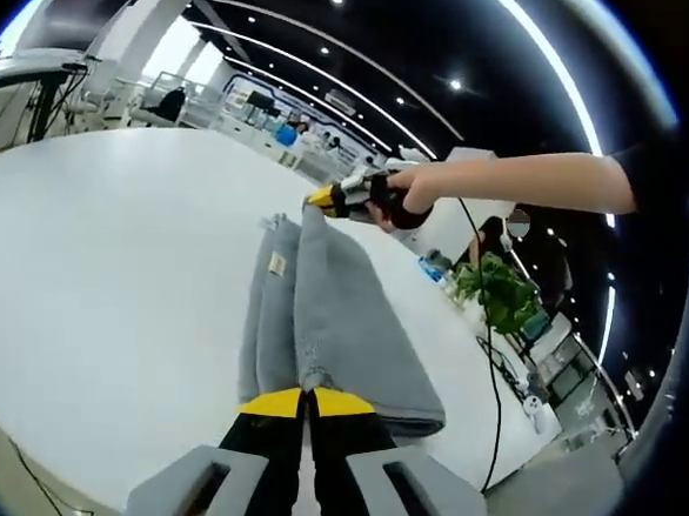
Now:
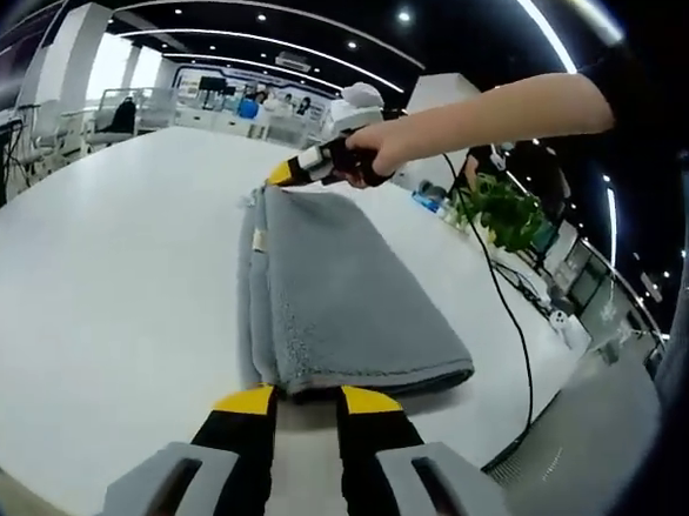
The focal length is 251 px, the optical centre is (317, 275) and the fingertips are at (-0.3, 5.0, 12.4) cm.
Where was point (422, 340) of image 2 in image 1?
[402, 388]
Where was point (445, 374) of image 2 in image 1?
[419, 418]
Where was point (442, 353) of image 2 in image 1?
[420, 401]
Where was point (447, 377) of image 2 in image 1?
[420, 423]
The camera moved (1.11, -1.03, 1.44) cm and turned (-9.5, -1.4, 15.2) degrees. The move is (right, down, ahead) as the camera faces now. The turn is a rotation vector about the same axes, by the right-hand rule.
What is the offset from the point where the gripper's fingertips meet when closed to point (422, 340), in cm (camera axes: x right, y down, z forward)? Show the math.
Same point in image 1: (402, 388)
Lens distortion: too large to triangulate
Depth ≈ 16.8 cm
Right of the camera ≈ 7.8 cm
Down from the camera ≈ 4.8 cm
From the fingertips = (right, down, depth) - fingertips = (7.8, 4.8, 16.8) - (-0.3, 5.0, 12.4) = (8.1, -0.2, 4.4) cm
Is that point where the fingertips would close? no
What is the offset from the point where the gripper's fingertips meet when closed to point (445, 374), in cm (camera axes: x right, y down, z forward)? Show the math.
Same point in image 1: (419, 418)
Lens distortion: too large to triangulate
Depth ≈ 14.8 cm
Right of the camera ≈ 8.9 cm
Down from the camera ≈ 6.9 cm
From the fingertips = (right, down, depth) - fingertips = (8.9, 6.9, 14.8) - (-0.3, 5.0, 12.4) = (9.2, 1.9, 2.4) cm
Is that point where the fingertips would close? no
